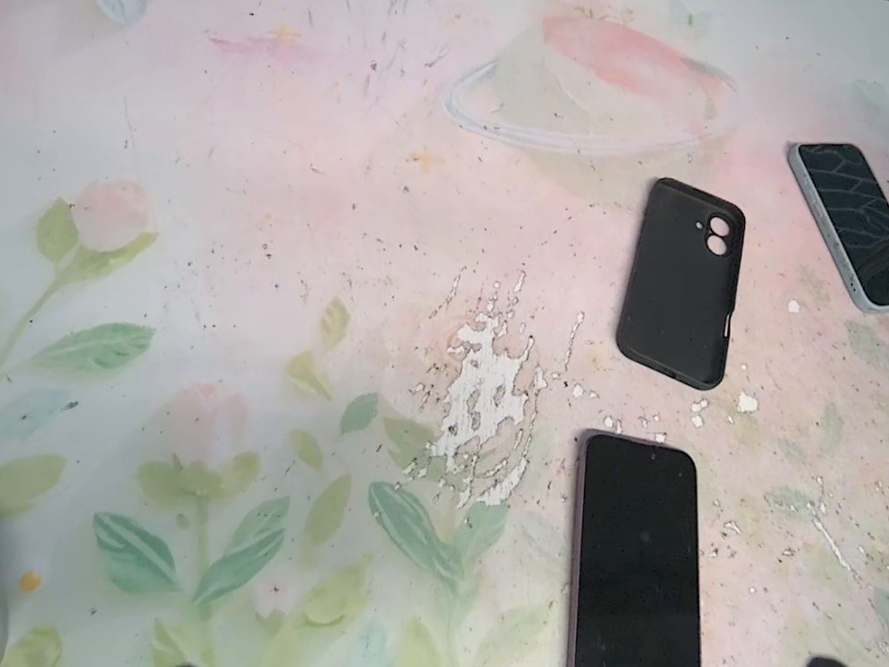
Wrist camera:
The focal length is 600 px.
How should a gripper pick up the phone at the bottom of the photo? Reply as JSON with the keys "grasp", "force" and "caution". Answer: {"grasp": "hold it by its two long side edges", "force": "gentle but firm", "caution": "avoid pressing on the screen"}
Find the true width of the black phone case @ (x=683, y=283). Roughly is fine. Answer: 8 cm
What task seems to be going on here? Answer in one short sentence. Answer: It looks like a phone is going to be fitted into the empty case.
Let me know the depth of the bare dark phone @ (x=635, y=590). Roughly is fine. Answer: 32 cm
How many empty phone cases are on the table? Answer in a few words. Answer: Just one
